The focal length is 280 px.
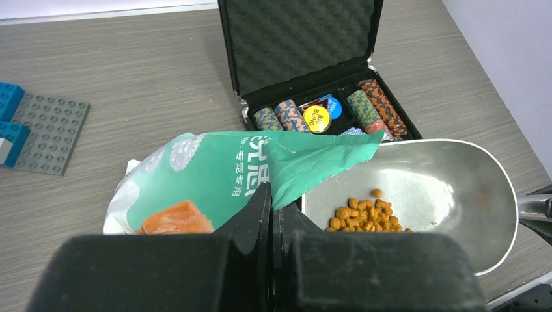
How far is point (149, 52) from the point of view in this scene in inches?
20.94

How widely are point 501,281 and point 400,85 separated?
0.426m

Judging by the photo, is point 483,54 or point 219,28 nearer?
point 219,28

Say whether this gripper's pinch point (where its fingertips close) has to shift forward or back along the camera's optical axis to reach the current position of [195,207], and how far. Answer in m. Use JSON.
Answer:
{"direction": "forward", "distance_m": 0.035}

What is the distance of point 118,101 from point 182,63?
0.136m

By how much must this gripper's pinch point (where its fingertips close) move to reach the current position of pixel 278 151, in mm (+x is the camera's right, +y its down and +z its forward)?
(5, -21, 6)

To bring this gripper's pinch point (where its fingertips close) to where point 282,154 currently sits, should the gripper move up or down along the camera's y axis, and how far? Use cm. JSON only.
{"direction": "up", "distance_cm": 2.0}

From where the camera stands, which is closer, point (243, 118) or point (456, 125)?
point (243, 118)

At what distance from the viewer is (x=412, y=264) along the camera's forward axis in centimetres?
3.2

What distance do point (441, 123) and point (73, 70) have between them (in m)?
0.734

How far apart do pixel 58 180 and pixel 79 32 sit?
0.935 ft

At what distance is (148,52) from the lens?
0.532m

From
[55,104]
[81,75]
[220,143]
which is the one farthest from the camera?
[81,75]

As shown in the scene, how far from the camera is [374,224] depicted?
18.3 cm

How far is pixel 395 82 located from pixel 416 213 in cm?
50.8

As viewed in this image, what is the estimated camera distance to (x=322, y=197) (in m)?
0.178

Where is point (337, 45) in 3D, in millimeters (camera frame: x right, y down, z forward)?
(116, -209, 527)

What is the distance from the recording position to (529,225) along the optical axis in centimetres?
19.3

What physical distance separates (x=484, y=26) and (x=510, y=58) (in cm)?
10.6

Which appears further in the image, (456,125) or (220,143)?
(456,125)

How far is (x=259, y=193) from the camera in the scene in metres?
0.128

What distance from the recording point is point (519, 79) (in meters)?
0.648

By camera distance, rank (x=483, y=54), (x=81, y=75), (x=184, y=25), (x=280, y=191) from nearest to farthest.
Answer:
(x=280, y=191), (x=81, y=75), (x=184, y=25), (x=483, y=54)

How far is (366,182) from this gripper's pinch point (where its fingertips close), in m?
0.077

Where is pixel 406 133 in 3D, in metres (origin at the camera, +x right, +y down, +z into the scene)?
(0.251, -0.045, 0.538)

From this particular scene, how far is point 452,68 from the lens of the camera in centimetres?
67.9

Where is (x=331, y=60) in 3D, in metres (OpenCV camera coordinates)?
(0.108, -0.186, 0.544)
